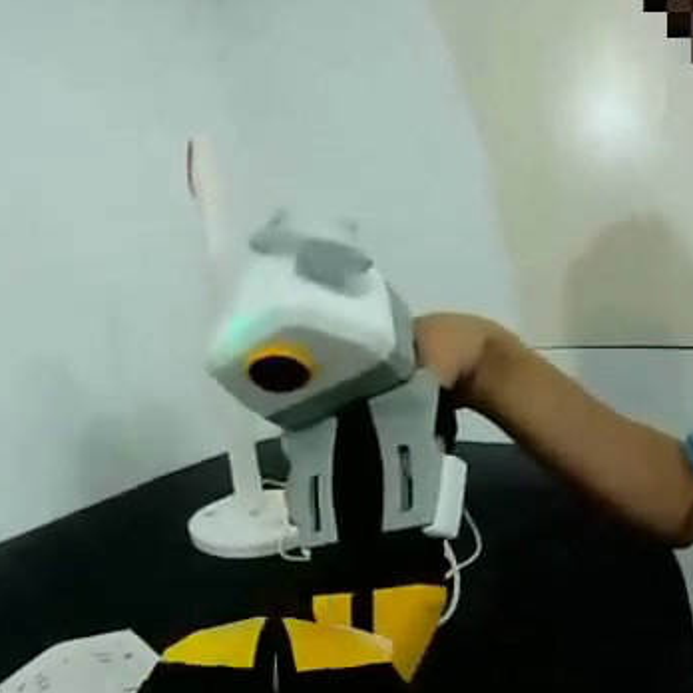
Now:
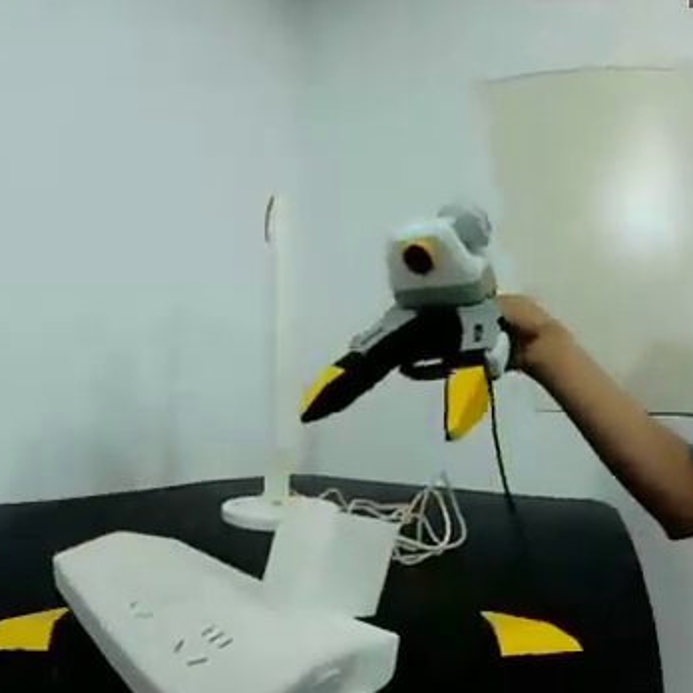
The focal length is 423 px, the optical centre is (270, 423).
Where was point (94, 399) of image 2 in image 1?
[30, 417]
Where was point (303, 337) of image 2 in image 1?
hidden
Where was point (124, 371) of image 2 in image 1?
[57, 376]
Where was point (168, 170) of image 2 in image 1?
[71, 132]
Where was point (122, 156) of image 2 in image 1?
[13, 130]
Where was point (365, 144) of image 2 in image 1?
[301, 61]
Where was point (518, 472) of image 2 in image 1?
hidden
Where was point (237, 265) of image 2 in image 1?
[171, 221]
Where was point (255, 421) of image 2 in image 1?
[220, 391]
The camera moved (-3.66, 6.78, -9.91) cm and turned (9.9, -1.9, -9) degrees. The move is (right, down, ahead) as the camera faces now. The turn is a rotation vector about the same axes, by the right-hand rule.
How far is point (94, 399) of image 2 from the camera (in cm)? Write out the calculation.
In image 1: (30, 417)
Lens distortion: too large to triangulate
Depth by eye: about 61.0 cm
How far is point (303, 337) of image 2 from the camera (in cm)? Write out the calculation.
In image 1: hidden, so can't triangulate
Depth by eye: about 96.2 cm
